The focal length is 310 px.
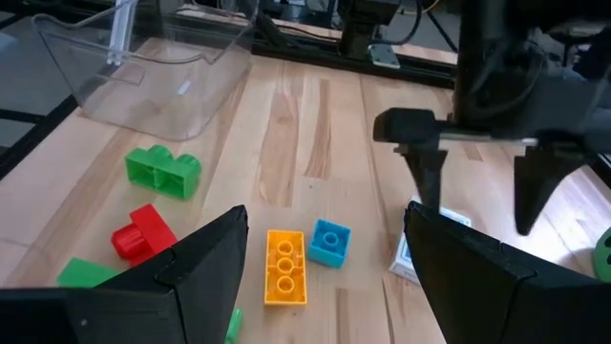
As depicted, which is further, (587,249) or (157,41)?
(157,41)

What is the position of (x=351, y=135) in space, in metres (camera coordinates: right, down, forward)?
(0.067, -0.048, 0.432)

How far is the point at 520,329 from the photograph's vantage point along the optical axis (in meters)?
0.06

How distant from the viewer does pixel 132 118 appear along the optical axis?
352mm

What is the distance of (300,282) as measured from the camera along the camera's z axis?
25.0cm

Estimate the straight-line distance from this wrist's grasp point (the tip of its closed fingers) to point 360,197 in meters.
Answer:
0.25

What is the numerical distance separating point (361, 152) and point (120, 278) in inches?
14.48

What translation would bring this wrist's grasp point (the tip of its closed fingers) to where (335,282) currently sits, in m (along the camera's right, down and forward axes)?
(0.018, 0.081, 0.166)

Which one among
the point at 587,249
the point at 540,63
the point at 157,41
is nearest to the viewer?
the point at 540,63

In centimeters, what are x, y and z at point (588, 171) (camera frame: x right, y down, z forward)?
(42.9, 0.3, 46.2)

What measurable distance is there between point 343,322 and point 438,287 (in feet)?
0.62

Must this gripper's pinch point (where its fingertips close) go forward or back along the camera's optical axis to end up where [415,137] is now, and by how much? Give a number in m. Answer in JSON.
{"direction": "forward", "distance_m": 0.134}

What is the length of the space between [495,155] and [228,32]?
46.3 centimetres

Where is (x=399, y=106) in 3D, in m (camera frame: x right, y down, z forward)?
(0.158, -0.104, 0.509)

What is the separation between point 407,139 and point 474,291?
7.34 inches

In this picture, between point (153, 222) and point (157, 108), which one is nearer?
point (153, 222)

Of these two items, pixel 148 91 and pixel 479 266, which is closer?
pixel 479 266

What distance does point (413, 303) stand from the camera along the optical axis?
0.895 ft

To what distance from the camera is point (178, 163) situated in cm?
30.2

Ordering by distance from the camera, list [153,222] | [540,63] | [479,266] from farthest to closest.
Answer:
[153,222]
[540,63]
[479,266]

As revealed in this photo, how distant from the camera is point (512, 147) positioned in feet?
1.56

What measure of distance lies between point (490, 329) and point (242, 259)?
0.07 meters

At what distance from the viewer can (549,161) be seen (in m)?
0.25

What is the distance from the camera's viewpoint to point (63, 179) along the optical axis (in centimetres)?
30.4

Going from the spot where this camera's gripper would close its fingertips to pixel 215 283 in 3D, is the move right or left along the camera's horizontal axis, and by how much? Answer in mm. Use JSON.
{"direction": "left", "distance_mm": 32}

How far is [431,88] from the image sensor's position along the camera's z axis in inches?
22.56

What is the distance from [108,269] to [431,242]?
230mm
